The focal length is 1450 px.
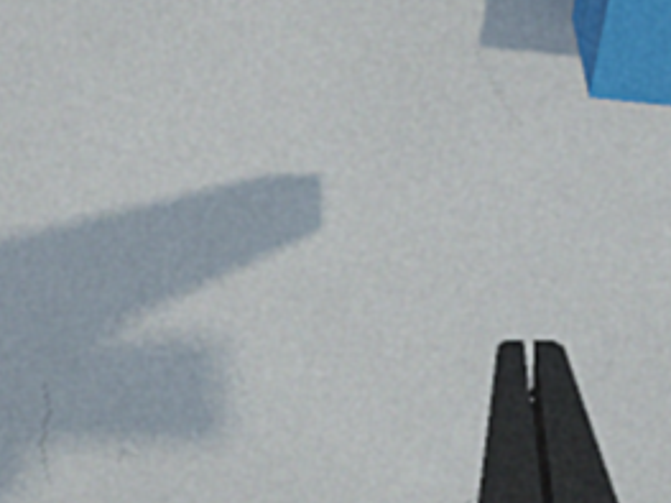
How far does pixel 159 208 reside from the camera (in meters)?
0.175

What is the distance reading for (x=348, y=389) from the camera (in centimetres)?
18.9

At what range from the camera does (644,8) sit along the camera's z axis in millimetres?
137

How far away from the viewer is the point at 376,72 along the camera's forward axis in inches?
6.44

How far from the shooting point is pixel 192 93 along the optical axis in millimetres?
166

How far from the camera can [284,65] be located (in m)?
0.164
